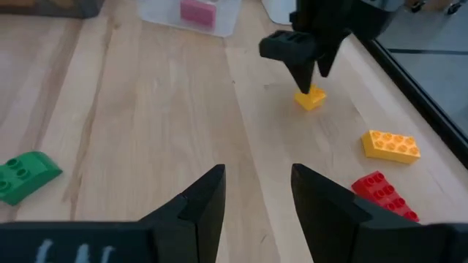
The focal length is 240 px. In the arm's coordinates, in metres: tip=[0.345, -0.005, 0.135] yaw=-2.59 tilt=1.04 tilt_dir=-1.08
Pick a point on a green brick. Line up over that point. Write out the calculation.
Green brick: at (30, 170)
Where the gripper would land: (229, 245)
Error right in the image ≈ -0.180 m
Error up in the image ≈ 0.050 m
Image right, in the arm's axes = (cos(yaw), sin(yaw)) = (cos(-2.59), sin(-2.59)) = (-0.852, -0.524)
Image up, in the arm's axes = (-sin(yaw), cos(yaw)) = (0.524, -0.852)
Move = error right × image right + error up × image up = -0.180 × (-0.852, -0.524) + 0.050 × (0.524, -0.852) = (0.180, 0.052) m
New position = tip + move = (0.345, -0.005) + (0.180, 0.052) = (0.525, 0.047) m
Length of the move = √(0.180² + 0.052²) = 0.187 m
Lined up before the move (within 0.02 m)? 0.187 ≥ 0.02, so no
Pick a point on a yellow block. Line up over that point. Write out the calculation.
Yellow block: at (393, 147)
Where the gripper would land: (229, 245)
Error right in the image ≈ 0.199 m
Error up in the image ≈ 0.115 m
Image right, in the arm's axes = (cos(yaw), sin(yaw)) = (cos(-2.59), sin(-2.59)) = (-0.852, -0.524)
Image up, in the arm's axes = (-sin(yaw), cos(yaw)) = (0.524, -0.852)
Move = error right × image right + error up × image up = 0.199 × (-0.852, -0.524) + 0.115 × (0.524, -0.852) = (-0.109, -0.202) m
New position = tip + move = (0.345, -0.005) + (-0.109, -0.202) = (0.236, -0.207) m
Length of the move = √((-0.109)² + (-0.202)²) = 0.230 m
Lined up before the move (within 0.02 m)? 0.230 ≥ 0.02, so no
